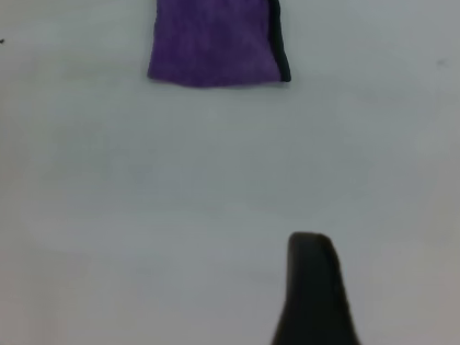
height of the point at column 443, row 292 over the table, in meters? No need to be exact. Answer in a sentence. Its height is 0.00 metres.
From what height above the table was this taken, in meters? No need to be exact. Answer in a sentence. The camera is at 0.47 metres.
